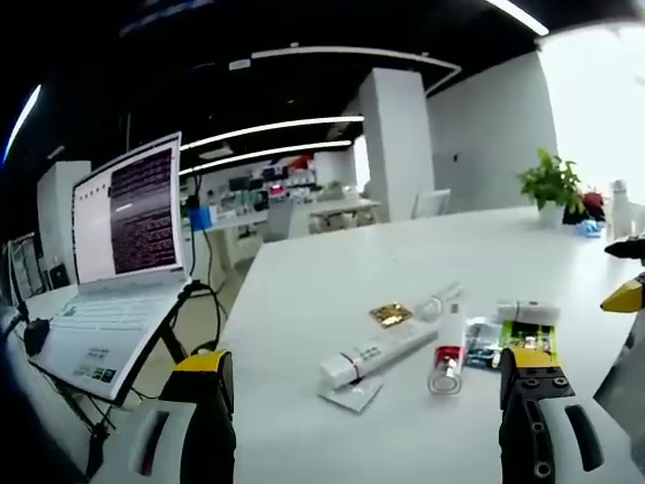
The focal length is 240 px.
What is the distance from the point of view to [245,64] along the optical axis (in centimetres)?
25.2

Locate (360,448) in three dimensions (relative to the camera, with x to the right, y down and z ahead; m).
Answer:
(0.027, 0.200, 0.164)

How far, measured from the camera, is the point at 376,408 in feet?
0.698

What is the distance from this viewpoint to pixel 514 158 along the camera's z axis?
1895 mm

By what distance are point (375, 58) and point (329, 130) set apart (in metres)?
3.092

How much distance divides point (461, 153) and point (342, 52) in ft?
6.775

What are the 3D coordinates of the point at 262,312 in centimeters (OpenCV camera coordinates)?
(-13.2, 14.8, 48.3)

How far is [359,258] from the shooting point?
73.0cm

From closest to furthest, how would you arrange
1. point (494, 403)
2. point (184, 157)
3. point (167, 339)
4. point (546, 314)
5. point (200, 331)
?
1. point (494, 403)
2. point (546, 314)
3. point (167, 339)
4. point (200, 331)
5. point (184, 157)

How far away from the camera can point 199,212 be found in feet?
7.937

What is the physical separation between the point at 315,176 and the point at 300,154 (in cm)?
69.7

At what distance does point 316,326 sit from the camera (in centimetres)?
40.5

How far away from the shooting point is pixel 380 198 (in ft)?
9.823

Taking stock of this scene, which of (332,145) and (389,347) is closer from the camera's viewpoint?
(389,347)

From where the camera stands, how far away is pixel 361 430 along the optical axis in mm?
187

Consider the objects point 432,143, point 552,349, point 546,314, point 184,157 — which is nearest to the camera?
point 552,349

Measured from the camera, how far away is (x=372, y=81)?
2.441 m

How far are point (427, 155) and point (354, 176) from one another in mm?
2772

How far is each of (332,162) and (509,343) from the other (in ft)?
18.370

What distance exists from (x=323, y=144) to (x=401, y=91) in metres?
3.047

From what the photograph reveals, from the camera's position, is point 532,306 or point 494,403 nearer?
point 494,403

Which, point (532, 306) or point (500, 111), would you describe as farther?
point (500, 111)

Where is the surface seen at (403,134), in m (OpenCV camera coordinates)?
(0.956, -1.342, 2.591)
